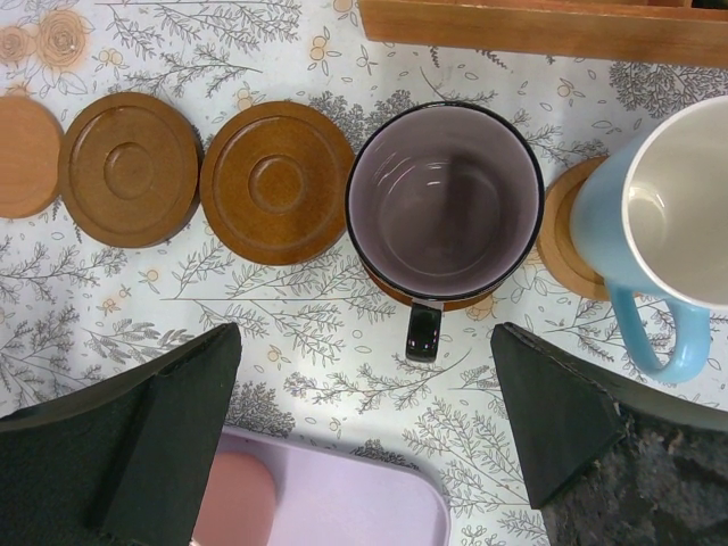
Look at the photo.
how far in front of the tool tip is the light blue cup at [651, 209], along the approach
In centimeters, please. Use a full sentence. The gripper's remaining advance to be level with the light blue cup at [651, 209] is 12.5 cm.
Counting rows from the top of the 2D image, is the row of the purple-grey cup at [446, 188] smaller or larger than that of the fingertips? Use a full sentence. The row number is smaller for the purple-grey cup at [446, 188].
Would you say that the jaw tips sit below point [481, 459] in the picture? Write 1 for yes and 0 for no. 0.
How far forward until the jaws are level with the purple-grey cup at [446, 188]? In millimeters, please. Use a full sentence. The fingertips would draw even with the purple-grey cup at [446, 188] after a forward move of 142 mm.
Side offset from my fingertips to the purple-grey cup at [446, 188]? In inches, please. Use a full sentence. The side-to-side move that centers the gripper on the purple-grey cup at [446, 188] is 1.9 in right.
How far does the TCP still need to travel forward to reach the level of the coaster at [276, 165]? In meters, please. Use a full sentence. The fingertips would draw even with the coaster at [276, 165] after a forward move of 0.168 m.
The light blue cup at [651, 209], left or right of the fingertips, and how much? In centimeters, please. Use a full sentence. Relative to the jaws, the side-to-side position of the light blue cup at [651, 209] is 17.4 cm right.
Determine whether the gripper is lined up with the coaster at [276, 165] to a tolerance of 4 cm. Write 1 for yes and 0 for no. 0
